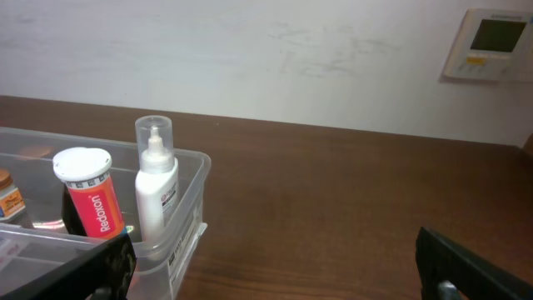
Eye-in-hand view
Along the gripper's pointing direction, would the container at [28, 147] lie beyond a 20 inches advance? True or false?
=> False
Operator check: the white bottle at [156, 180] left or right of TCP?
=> Left
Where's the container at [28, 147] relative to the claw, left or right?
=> Left
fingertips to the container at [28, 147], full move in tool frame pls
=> Left 10.3 inches, down 2.0 inches and forward 7.7 inches
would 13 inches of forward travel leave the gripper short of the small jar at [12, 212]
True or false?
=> False
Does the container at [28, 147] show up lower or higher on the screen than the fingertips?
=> Higher
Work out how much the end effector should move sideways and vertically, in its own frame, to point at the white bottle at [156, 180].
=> Left 3.8 inches and down 2.1 inches
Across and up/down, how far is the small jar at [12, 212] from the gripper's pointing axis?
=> Left 11.3 inches and down 4.7 inches
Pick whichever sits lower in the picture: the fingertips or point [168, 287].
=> Point [168, 287]
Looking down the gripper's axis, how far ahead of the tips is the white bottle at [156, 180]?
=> 5.2 inches
